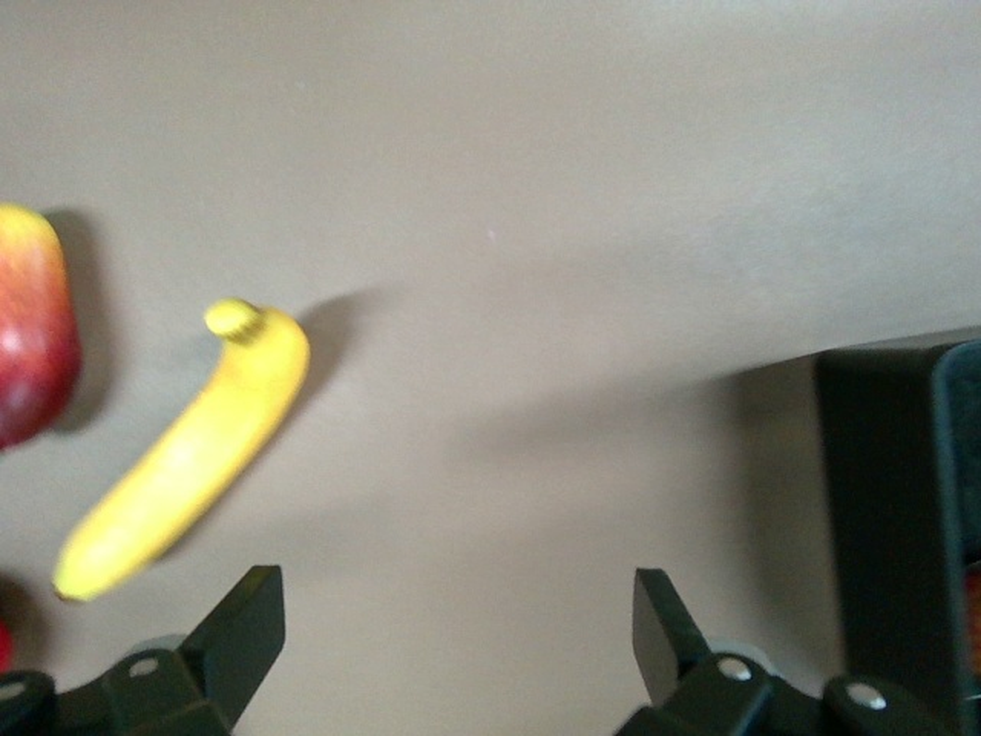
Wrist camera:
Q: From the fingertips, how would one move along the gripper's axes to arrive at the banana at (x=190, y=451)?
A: The move is 143 millimetres to the left, 12 millimetres up and 135 millimetres forward.
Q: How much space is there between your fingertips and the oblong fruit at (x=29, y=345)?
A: Roughly 254 millimetres.
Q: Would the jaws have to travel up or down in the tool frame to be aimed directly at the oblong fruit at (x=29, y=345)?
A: In the gripper's own frame, the vertical direction toward the oblong fruit at (x=29, y=345) is up.
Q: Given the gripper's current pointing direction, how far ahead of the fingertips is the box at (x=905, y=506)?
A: Roughly 107 millimetres.
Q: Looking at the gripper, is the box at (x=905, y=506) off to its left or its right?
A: Right, I think.
